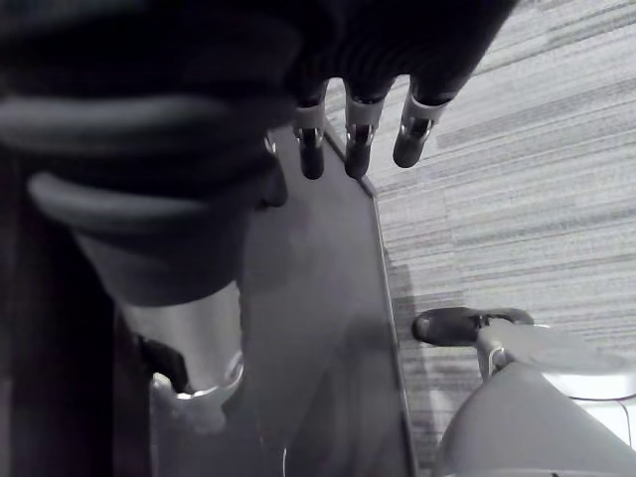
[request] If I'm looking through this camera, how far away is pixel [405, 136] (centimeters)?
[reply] 15.1 cm
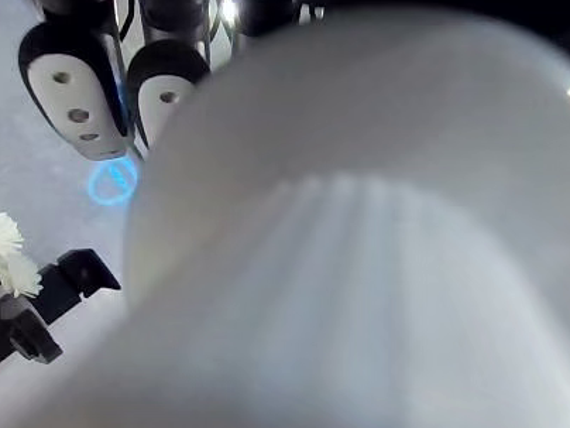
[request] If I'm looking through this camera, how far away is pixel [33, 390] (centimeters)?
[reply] 39.8 cm
